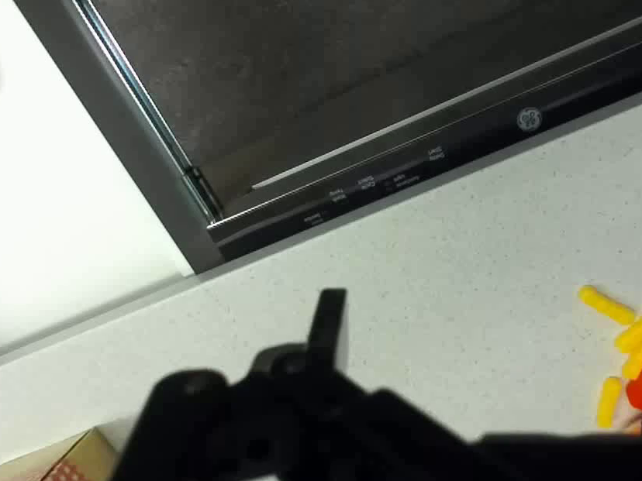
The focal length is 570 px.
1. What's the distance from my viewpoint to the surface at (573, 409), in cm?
Depth: 52.3 centimetres.
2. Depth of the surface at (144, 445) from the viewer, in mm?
97 millimetres, roughly.
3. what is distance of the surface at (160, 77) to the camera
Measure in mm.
Looks like 1370 millimetres.
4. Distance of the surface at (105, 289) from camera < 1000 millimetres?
Yes.
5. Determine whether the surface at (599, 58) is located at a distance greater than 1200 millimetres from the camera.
No.
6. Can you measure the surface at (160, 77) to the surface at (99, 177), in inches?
Approximately 30.2 inches.
